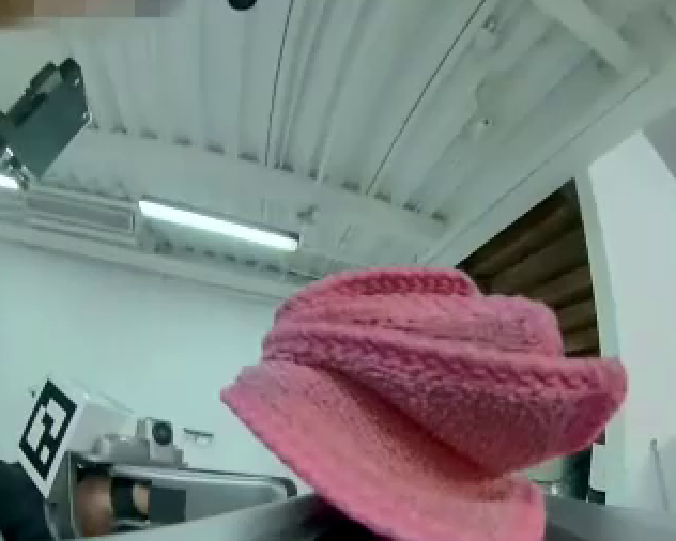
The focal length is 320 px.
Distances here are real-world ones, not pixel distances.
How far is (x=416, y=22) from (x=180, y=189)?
2.183m

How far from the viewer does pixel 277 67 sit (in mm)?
1650

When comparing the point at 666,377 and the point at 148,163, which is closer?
the point at 666,377

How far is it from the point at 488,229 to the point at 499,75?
100.6 centimetres

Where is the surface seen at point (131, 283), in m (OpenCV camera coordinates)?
(-2.205, 0.079, 3.352)

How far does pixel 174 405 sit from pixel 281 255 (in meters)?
1.850

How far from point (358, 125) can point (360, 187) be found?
552mm

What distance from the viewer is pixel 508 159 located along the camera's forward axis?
171.7 cm

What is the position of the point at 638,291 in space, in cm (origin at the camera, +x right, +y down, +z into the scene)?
(139.3, 5.1, 111.0)

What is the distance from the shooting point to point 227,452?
9.683 feet

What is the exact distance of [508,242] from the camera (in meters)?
2.222

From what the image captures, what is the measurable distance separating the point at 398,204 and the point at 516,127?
104.2cm

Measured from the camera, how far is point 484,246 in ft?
8.234

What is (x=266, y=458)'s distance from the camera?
9.829ft

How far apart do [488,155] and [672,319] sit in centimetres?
146.1

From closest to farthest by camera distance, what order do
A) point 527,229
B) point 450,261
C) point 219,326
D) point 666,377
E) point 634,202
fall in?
point 666,377 → point 634,202 → point 527,229 → point 450,261 → point 219,326

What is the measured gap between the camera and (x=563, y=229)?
189.1 centimetres

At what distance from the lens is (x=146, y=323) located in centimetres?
323.8

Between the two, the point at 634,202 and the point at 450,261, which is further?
the point at 450,261

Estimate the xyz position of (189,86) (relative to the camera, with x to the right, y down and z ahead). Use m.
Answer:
(-0.898, -1.077, 1.821)

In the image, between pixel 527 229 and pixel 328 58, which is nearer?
pixel 328 58

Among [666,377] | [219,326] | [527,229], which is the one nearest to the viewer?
[666,377]

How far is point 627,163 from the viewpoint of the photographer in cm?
161.7
